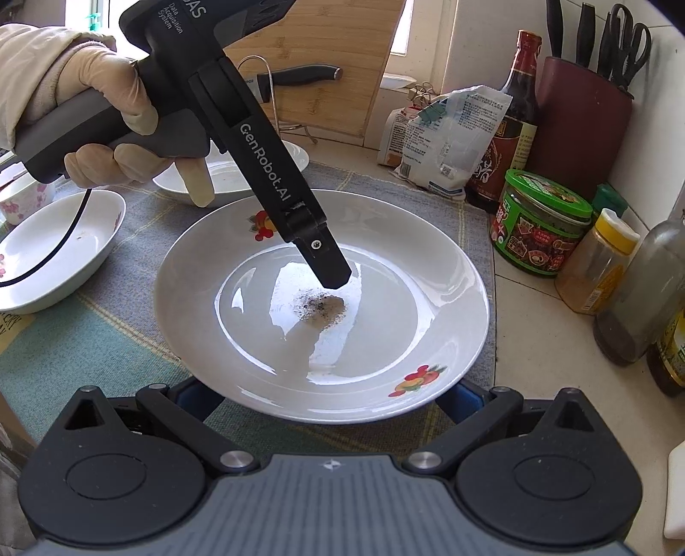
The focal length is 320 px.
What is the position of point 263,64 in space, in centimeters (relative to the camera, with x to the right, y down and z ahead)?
(-10.0, -33.9, 37.5)

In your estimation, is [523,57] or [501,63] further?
[501,63]

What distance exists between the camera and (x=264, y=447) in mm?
144

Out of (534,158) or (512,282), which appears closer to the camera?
(512,282)

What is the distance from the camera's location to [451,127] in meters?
0.326

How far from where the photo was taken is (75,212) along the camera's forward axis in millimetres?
261

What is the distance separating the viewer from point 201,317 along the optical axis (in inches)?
5.87

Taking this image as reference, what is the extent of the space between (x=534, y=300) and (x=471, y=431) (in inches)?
9.55

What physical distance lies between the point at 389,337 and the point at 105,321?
0.197m

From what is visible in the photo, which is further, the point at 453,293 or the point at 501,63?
the point at 501,63

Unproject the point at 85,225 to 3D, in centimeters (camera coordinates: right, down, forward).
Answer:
(-26.2, -7.3, 26.0)

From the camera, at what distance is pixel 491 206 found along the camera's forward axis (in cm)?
35.6

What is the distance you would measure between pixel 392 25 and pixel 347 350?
40.8 centimetres

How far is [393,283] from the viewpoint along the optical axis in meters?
0.186

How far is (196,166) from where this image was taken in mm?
161

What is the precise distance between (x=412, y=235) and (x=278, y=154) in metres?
0.114

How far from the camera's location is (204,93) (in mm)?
99

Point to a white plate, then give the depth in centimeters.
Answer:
[321,308], 17.3 centimeters
